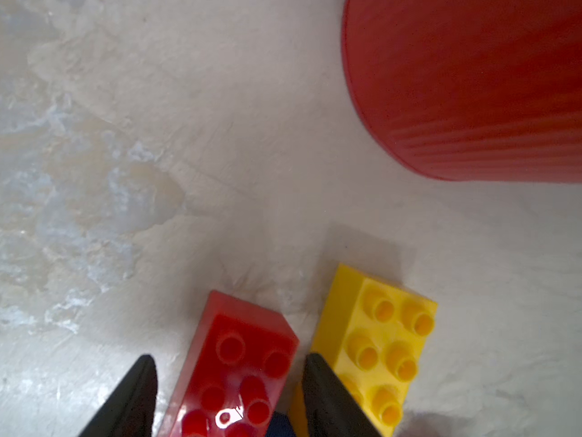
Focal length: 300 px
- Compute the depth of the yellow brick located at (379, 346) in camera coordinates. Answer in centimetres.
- 12.1 centimetres
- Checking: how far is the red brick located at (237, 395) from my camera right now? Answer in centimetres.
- 10.3 centimetres
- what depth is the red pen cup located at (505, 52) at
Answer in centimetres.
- 7.5 centimetres
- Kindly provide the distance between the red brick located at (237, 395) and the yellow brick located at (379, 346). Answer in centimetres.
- 5.3 centimetres
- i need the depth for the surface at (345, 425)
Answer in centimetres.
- 7.3 centimetres
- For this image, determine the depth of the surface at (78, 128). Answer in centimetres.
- 9.3 centimetres
